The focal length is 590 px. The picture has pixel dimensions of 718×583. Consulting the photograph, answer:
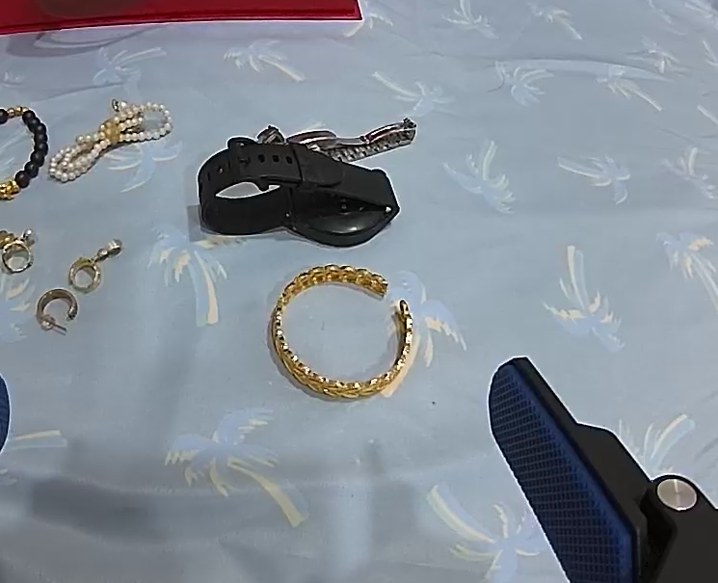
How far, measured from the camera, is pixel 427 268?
0.274 metres

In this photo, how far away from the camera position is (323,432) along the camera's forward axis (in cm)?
22.1

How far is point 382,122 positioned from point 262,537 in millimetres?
232

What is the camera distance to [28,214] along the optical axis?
0.256 metres

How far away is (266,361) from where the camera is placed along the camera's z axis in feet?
0.771

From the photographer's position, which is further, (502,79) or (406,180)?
(502,79)

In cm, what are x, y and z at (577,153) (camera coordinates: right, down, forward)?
(13.5, -7.8, 34.1)

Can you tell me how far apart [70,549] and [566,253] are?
0.255 m

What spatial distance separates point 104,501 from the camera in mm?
190

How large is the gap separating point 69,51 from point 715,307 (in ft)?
1.386

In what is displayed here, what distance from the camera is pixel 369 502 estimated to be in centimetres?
20.8

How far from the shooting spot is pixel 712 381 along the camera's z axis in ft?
0.847

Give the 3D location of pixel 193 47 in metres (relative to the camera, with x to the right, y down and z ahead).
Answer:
(-0.104, -0.157, 0.352)

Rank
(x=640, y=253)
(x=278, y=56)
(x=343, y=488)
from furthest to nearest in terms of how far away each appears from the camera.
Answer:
(x=278, y=56)
(x=640, y=253)
(x=343, y=488)

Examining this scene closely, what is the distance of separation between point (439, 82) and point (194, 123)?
0.158 m

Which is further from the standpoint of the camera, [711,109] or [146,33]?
[711,109]

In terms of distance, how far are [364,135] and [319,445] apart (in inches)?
7.02

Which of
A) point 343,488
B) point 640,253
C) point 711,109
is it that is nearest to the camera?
point 343,488

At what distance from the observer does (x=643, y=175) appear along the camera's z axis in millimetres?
339

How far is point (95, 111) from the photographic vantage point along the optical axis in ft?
1.002

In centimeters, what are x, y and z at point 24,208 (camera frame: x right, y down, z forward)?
(-16.2, -3.7, 25.7)

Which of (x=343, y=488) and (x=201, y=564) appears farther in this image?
(x=343, y=488)

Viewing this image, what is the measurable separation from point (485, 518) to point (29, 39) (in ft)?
1.305
